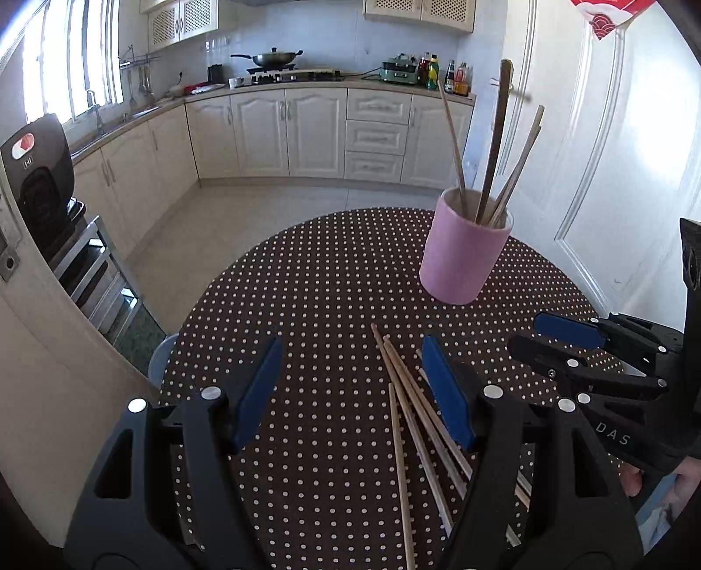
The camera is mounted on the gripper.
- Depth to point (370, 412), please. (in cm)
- From the viewpoint of this photo, point (370, 412) is 20.9 cm away.
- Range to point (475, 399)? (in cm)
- The range from the camera to point (475, 399) is 7.1 cm.
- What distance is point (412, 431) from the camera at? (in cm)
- The image puts point (412, 431) at a depth of 19.1 cm.
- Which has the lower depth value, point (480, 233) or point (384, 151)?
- In the depth comparison of point (480, 233) and point (384, 151), the closer one is point (480, 233).
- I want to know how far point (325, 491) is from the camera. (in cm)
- The camera is separated from point (325, 491) by 15.7 cm.
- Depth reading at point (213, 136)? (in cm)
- Looking through the camera, point (213, 136) is about 161.6 cm away.
